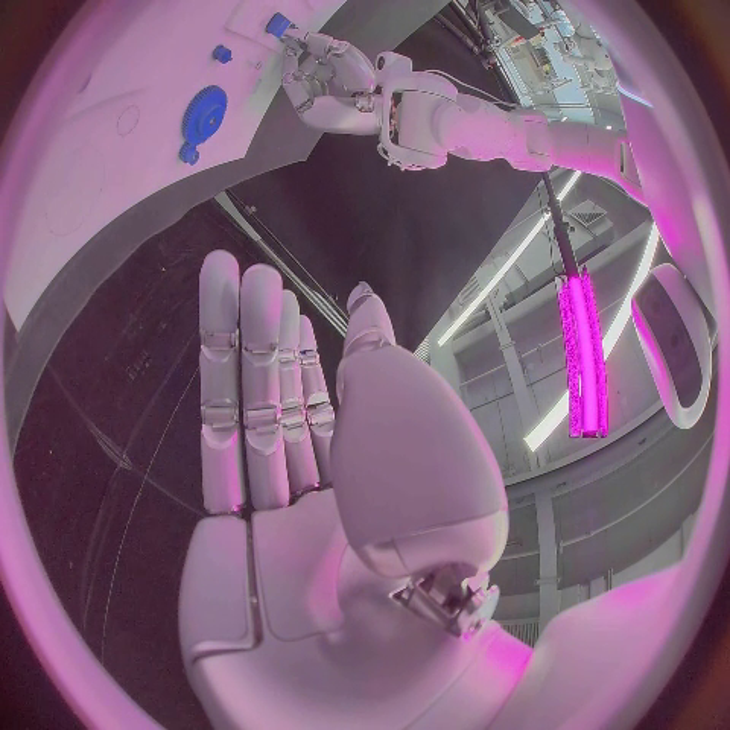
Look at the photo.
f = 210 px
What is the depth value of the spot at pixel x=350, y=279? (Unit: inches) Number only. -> 40.9
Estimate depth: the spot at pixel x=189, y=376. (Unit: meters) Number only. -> 0.551
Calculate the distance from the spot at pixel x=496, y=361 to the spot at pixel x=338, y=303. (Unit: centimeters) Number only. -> 236.7
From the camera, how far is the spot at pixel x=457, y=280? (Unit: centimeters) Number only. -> 108.5
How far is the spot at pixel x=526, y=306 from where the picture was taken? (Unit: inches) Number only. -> 89.3
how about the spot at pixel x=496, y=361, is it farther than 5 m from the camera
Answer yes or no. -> no
